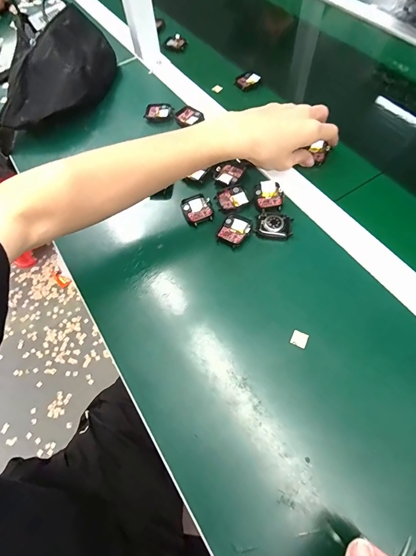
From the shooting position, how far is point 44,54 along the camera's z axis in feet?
1.634

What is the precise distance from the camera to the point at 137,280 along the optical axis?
1.252ft

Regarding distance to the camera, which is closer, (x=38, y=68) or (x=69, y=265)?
(x=69, y=265)

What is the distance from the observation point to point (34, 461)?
45.2 centimetres

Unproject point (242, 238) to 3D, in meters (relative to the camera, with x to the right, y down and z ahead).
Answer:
(0.043, -0.049, 0.388)

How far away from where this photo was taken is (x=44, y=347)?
112.6 cm

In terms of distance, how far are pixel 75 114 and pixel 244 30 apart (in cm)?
121.6

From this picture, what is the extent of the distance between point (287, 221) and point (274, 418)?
23.1 centimetres

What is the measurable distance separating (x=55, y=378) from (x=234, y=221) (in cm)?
97.3

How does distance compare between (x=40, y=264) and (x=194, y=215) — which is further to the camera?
(x=40, y=264)

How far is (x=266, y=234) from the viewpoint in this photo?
39.1 cm

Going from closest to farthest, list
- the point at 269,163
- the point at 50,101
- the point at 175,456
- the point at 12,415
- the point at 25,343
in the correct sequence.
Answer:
the point at 175,456 → the point at 269,163 → the point at 50,101 → the point at 12,415 → the point at 25,343

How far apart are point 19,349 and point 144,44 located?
1051mm

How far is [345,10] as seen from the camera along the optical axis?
0.686 metres

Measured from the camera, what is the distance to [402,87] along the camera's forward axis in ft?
2.216

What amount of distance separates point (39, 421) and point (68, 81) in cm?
98.2

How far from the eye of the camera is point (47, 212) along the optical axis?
0.301 metres

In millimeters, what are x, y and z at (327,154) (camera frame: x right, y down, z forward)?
(175, -182, 455)

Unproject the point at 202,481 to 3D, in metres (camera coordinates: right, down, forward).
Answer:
(-0.005, 0.189, 0.288)

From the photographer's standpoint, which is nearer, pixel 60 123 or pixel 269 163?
pixel 269 163

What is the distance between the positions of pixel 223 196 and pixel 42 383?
998 mm

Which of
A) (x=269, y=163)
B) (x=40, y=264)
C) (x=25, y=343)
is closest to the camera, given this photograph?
(x=269, y=163)

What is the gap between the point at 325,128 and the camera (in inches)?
15.29
